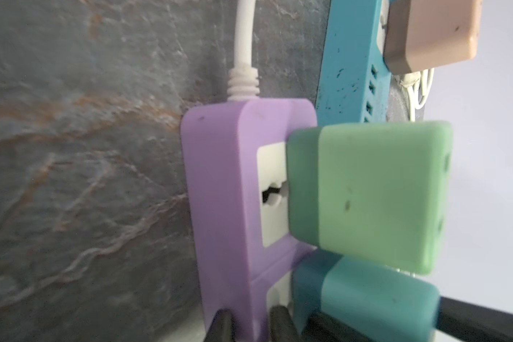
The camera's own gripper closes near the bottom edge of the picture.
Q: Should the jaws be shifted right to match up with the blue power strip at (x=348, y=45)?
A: yes
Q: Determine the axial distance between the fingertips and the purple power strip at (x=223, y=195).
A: Around 0.011 meters to go.
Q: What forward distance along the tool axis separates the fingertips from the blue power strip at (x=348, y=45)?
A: Looks like 0.112 meters.
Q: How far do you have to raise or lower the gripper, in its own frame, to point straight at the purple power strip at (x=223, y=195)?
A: Moving 0.047 meters up aligns it.
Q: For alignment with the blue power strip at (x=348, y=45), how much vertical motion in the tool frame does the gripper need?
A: Around 0.091 meters up, I think.
